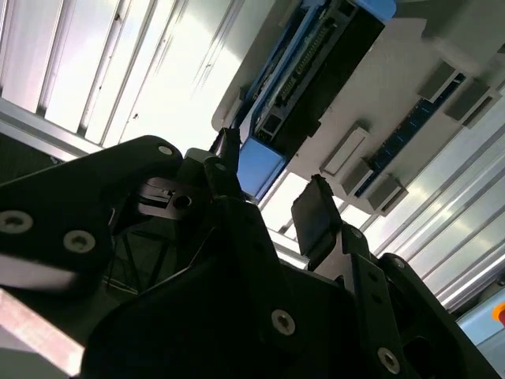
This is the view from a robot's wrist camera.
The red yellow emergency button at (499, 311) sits 38 cm from the camera.
